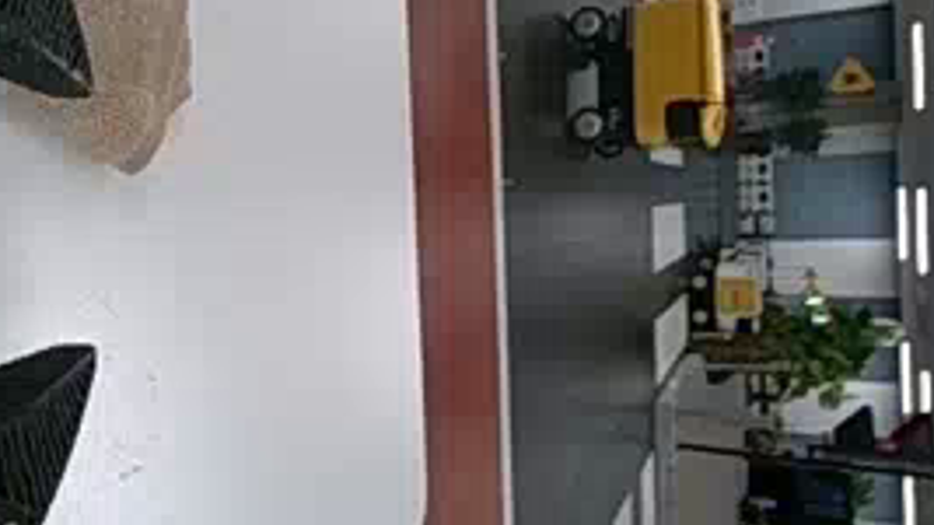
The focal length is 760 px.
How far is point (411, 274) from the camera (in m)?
0.532
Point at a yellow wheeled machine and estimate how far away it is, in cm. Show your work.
Location: (648, 85)
Edges: (641, 3), (649, 147)
Span in the image = sqrt((649 - 641)**2 + (147 - 3)**2) = 144 px
Actual span ~ 72.7 cm
Distance from the camera = focal length * actual span / span in the image = 760 * 72.7 / 144 = 383.7 cm
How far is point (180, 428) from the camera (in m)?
0.339
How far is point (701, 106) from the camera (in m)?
3.684
